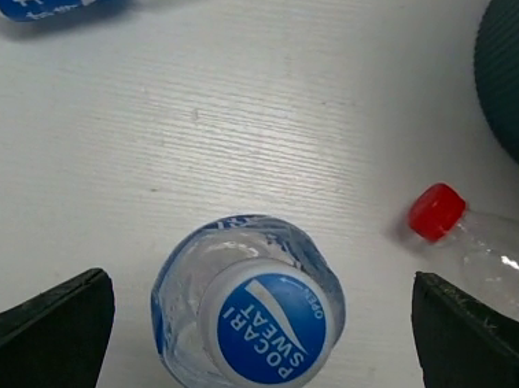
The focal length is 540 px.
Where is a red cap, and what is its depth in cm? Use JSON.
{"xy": [441, 207], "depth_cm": 29.3}
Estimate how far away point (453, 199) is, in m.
0.295
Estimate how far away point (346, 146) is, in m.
0.334
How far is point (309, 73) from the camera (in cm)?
33.3
